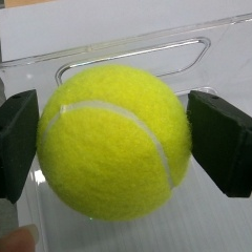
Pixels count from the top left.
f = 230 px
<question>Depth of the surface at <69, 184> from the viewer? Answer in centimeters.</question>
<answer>7.5 cm.</answer>
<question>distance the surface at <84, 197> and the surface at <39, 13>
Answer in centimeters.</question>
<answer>20.0 cm.</answer>
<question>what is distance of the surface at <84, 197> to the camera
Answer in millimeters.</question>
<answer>77 mm.</answer>
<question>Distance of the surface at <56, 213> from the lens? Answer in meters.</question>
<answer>0.146 m.</answer>
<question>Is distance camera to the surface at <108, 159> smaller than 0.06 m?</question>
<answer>No.</answer>
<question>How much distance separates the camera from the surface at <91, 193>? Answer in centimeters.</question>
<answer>7.5 cm.</answer>
